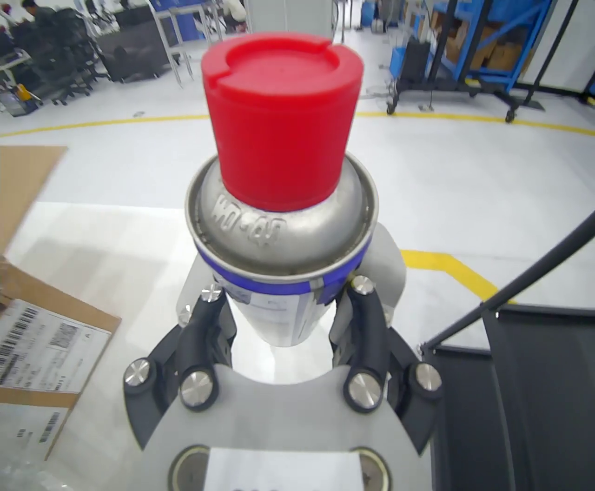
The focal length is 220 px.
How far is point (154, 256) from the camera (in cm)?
35.5
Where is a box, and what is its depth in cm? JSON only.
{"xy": [54, 338], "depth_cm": 20.4}
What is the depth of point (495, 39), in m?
1.668
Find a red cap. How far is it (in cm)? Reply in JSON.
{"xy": [281, 96], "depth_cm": 4.1}
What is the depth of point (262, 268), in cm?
6.6
